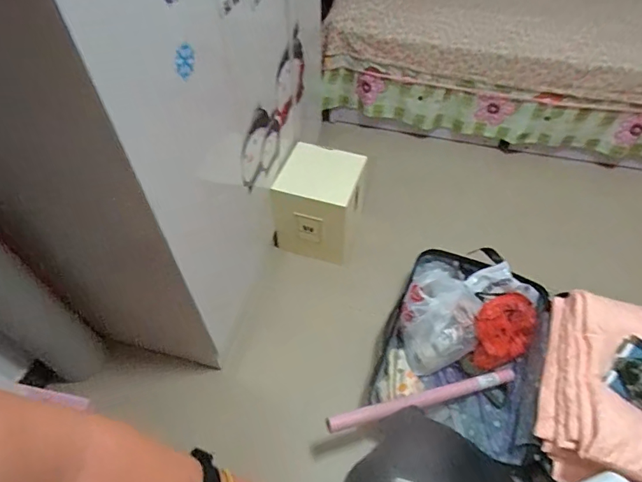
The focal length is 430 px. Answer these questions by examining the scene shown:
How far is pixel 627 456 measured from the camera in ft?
2.929

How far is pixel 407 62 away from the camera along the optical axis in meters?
1.761

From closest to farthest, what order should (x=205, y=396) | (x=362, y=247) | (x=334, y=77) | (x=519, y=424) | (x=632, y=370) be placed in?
(x=632, y=370) < (x=519, y=424) < (x=205, y=396) < (x=362, y=247) < (x=334, y=77)

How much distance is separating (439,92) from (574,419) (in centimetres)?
134.7

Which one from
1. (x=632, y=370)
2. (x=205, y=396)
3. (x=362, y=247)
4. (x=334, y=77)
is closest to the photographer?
(x=632, y=370)

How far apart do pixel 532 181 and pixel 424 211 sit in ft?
1.699

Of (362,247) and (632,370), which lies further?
(362,247)

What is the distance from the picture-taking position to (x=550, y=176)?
6.188ft

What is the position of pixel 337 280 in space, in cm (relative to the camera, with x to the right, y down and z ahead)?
(6.3, 14.8, 159.1)

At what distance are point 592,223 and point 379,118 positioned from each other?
1.028 m

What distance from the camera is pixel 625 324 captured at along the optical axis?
1.125m

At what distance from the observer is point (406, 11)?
1.749 meters

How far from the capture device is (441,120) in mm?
1937

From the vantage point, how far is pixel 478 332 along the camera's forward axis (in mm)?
1262

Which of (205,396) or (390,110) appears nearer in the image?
(205,396)

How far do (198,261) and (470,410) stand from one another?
1.024 metres

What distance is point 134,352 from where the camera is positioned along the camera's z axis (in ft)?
4.554

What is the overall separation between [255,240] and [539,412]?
100.5 centimetres

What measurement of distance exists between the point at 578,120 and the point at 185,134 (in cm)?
156.0

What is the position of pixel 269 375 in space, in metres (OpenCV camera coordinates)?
(-0.185, 0.481, 1.530)

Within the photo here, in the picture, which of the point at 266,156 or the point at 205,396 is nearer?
the point at 266,156

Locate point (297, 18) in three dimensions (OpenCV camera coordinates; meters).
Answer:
(-0.076, -0.729, 1.409)

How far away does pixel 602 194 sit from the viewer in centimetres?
179.9
